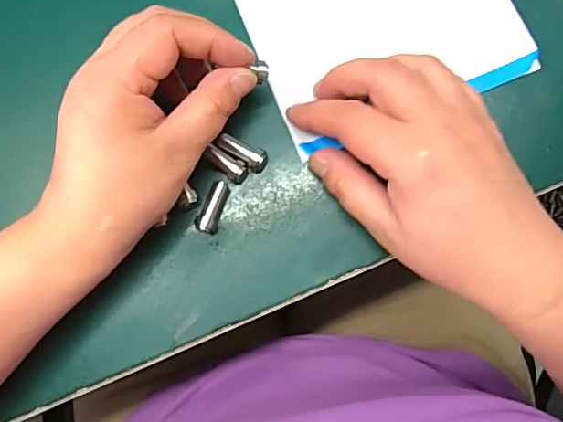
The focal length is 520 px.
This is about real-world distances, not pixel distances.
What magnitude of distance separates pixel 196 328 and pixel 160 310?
2.1 centimetres

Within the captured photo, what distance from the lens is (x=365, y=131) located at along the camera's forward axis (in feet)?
0.752

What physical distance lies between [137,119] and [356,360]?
237 mm

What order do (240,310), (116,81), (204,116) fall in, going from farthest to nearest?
(240,310) > (204,116) > (116,81)

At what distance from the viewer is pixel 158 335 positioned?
0.879 ft

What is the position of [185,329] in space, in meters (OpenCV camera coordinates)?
(-0.049, 0.059, 0.267)

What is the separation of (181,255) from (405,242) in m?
0.115

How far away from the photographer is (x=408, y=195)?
0.731 feet

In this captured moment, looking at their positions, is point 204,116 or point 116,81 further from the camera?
point 204,116

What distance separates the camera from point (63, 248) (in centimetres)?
22.2

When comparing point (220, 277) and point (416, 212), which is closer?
point (416, 212)

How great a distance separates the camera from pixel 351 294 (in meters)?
0.477

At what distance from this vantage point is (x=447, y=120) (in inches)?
8.76

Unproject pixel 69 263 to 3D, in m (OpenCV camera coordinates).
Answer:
(-0.090, 0.022, 0.226)

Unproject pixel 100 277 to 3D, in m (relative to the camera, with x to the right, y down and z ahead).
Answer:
(-0.083, 0.030, 0.241)

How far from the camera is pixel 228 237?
0.272 metres

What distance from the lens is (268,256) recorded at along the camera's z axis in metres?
0.271

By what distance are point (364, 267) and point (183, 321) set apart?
0.097 meters

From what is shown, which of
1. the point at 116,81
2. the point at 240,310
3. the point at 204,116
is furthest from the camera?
the point at 240,310

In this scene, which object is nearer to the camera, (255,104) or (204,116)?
(204,116)

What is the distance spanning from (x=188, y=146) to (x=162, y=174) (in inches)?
0.69

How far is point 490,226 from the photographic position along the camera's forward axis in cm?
21.5

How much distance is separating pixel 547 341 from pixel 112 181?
0.201 m
